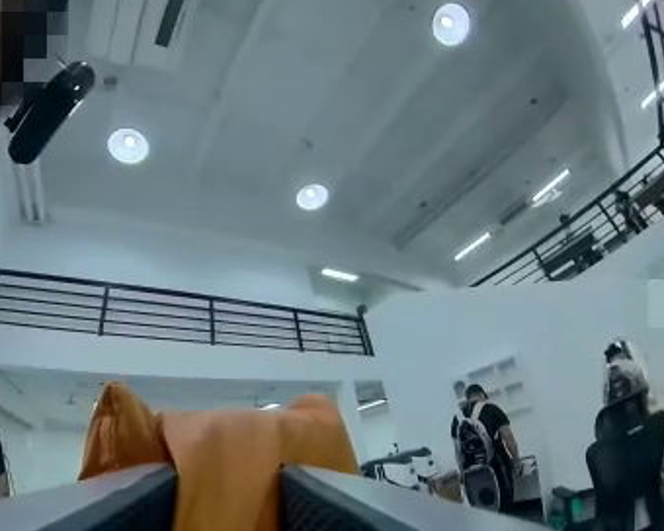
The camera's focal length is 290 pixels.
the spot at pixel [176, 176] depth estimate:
4.70 m
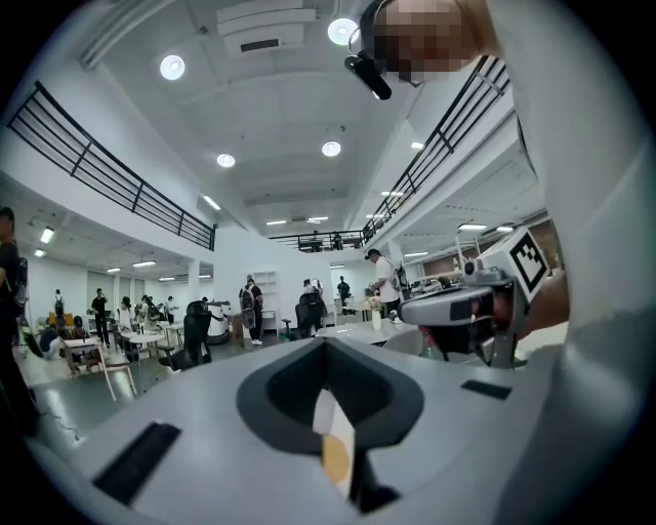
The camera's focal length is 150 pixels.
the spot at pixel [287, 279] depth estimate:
4.58 m
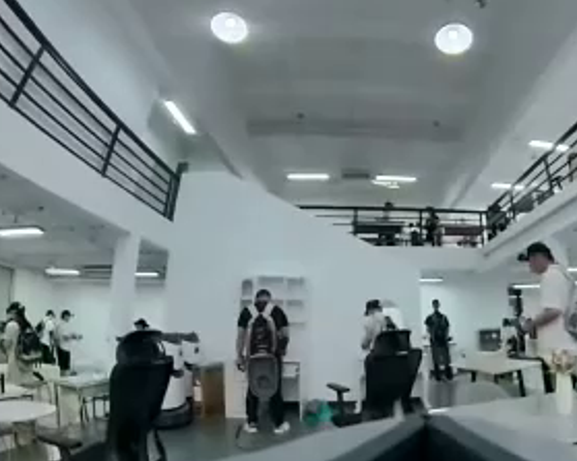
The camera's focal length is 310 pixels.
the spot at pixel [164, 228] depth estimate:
5.21 m
